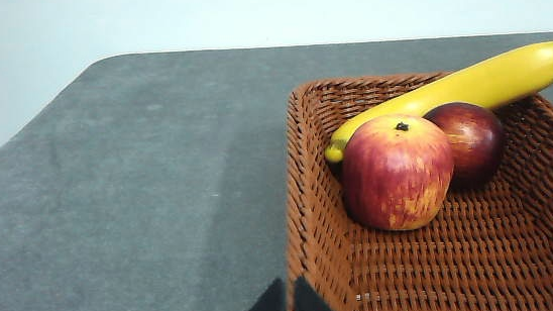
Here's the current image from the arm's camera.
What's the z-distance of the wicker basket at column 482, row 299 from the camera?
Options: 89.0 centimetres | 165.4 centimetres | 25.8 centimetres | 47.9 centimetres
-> 25.8 centimetres
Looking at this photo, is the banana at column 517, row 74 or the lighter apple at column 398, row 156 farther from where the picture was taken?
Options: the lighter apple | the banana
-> the banana
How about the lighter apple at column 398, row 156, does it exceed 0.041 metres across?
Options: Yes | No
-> Yes
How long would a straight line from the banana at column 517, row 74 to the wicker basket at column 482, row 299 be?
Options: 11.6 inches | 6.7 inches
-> 6.7 inches
